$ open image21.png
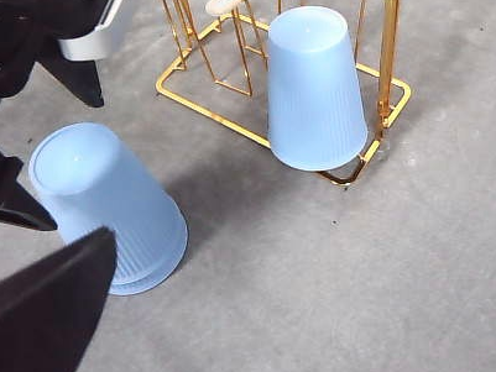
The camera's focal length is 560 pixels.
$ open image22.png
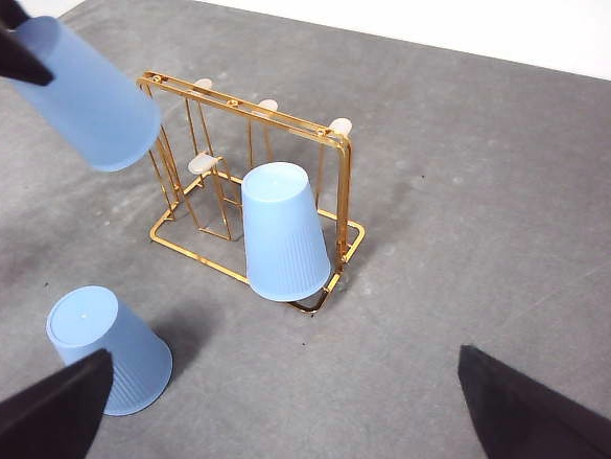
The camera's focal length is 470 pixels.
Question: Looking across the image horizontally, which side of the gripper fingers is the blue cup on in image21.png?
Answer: Left.

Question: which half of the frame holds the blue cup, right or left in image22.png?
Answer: Left.

